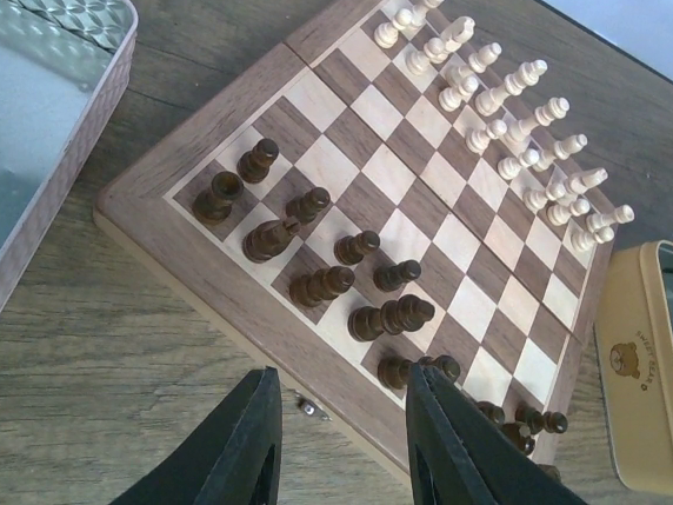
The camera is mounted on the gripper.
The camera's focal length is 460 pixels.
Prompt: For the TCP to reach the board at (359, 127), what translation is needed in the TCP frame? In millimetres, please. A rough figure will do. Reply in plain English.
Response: Go 10 mm to the right, 8 mm up and 207 mm forward.

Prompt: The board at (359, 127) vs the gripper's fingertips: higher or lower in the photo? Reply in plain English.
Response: In the photo, the board at (359, 127) appears higher than the gripper's fingertips.

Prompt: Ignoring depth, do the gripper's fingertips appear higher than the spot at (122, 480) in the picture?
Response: Yes.

